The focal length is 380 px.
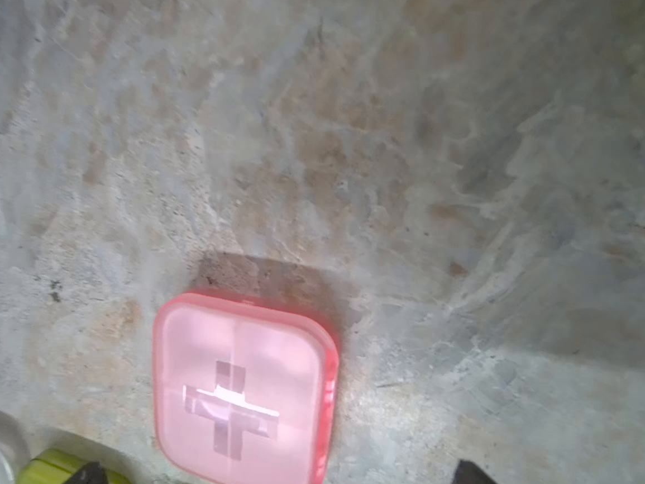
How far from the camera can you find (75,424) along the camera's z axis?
187mm

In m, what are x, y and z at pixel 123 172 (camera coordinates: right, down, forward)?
(-0.087, -0.028, 0.154)

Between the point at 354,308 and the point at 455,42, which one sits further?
the point at 354,308

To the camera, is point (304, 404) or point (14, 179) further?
point (14, 179)

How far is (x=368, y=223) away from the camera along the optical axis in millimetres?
135

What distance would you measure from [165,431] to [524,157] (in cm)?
16.0

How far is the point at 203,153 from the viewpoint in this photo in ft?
0.474

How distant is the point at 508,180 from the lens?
12.3 cm

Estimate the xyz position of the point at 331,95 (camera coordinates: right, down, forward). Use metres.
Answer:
(0.002, -0.045, 0.130)

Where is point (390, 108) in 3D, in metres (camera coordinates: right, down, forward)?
(0.021, -0.039, 0.127)

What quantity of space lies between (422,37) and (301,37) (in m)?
0.038

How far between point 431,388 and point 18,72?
0.216 metres

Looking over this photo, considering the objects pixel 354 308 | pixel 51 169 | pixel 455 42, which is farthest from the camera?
pixel 51 169

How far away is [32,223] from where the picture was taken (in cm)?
17.1

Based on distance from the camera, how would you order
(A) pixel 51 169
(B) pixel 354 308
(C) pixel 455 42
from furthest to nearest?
(A) pixel 51 169
(B) pixel 354 308
(C) pixel 455 42

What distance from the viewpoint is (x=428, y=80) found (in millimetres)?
123

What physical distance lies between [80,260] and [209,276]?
0.071m

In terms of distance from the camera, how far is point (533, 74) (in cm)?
11.7

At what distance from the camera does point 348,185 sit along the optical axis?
134mm

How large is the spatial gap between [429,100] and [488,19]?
2.4 cm

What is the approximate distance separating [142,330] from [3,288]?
93mm

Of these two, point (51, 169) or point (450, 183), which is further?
point (51, 169)

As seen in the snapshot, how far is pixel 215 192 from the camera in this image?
14.6cm
